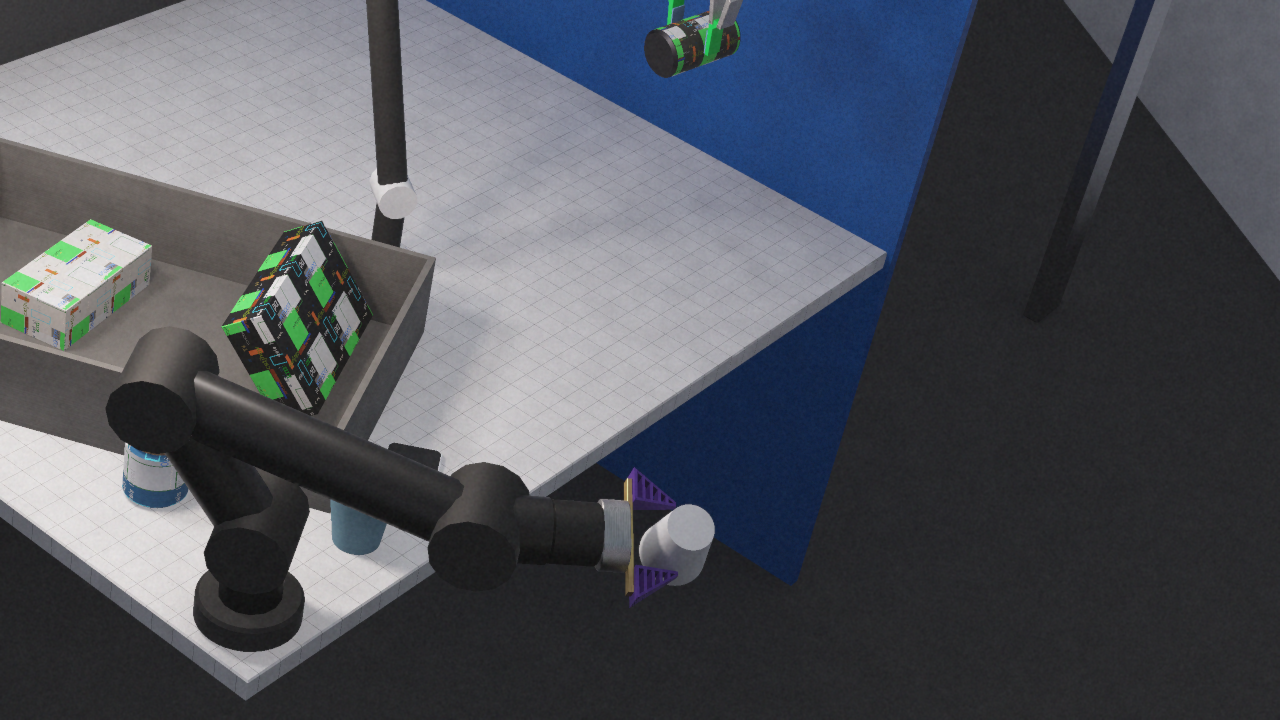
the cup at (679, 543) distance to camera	224 cm
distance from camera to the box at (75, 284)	273 cm
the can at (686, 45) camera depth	289 cm
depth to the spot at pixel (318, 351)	270 cm
